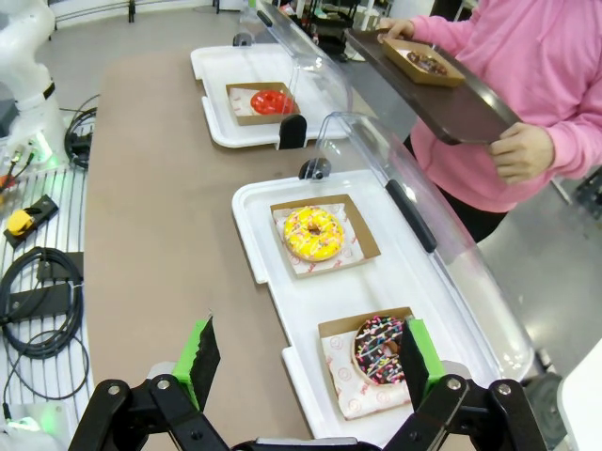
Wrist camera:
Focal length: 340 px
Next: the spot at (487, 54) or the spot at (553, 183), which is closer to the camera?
the spot at (487, 54)
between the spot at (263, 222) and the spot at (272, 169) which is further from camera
the spot at (272, 169)
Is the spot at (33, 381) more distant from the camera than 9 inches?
yep
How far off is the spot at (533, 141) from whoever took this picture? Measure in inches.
15.7 inches
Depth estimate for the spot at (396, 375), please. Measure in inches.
15.8 inches
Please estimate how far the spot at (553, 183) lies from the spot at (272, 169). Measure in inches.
123.0 inches
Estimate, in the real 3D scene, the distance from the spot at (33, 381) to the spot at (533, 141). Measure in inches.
35.9 inches
